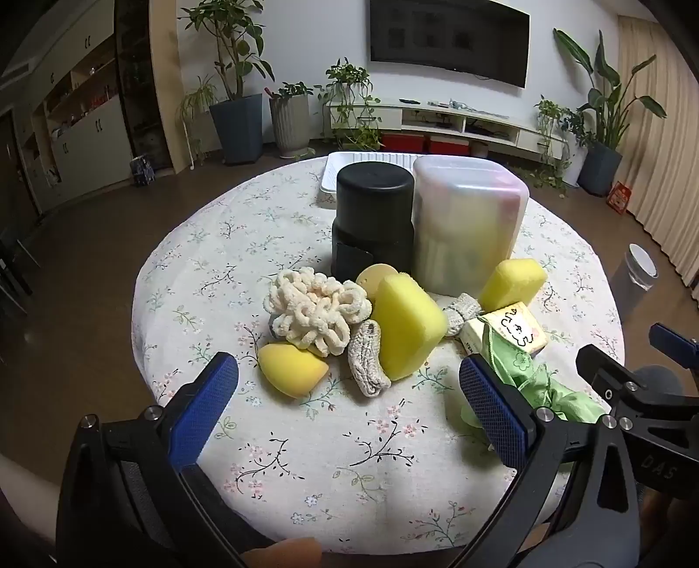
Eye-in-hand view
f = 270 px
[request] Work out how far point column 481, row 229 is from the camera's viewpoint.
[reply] 21.2 centimetres, roughly.
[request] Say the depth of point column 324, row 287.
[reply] Maybe 19.9 centimetres.
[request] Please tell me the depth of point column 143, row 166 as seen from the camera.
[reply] Roughly 174.7 centimetres.
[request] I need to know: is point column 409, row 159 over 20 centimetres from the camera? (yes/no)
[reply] yes
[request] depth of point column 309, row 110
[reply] It's roughly 175.3 centimetres from the lens.
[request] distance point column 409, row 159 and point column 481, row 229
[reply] Looks like 35.6 centimetres.
